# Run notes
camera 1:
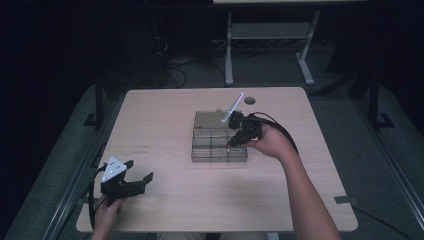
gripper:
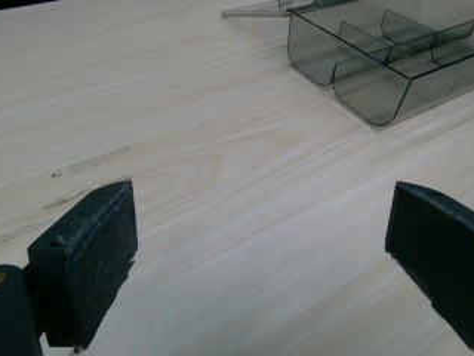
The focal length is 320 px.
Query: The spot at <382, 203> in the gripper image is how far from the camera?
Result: ~19.3 centimetres
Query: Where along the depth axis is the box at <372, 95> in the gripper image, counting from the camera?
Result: ~23.1 centimetres
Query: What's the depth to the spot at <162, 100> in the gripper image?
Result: ~26.0 centimetres
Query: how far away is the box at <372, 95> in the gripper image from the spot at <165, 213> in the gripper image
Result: ~16.6 centimetres
